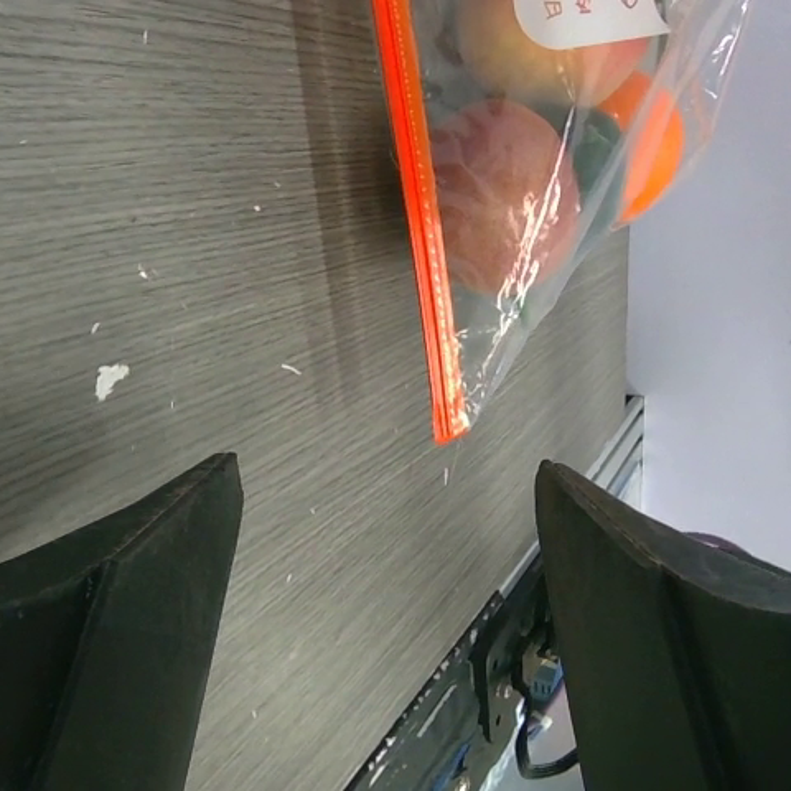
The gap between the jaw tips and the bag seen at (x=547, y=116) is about 0.129 meters.
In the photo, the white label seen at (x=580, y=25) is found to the right of the gripper.
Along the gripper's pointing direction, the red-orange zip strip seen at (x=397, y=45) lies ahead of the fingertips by 0.110 meters.
